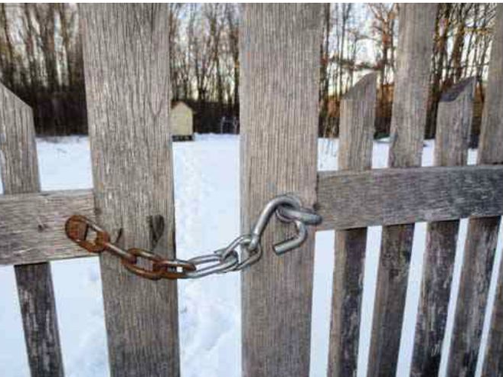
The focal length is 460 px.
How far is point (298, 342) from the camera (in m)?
0.741
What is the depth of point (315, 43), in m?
0.634
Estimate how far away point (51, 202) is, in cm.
60.8
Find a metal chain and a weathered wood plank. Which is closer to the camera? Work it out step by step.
Metal chain: pixel (203, 263), depth ≈ 58.6 cm
Weathered wood plank: pixel (403, 233), depth ≈ 77.0 cm
Compare the depths: 58.6 < 77.0
Closer to the camera: metal chain
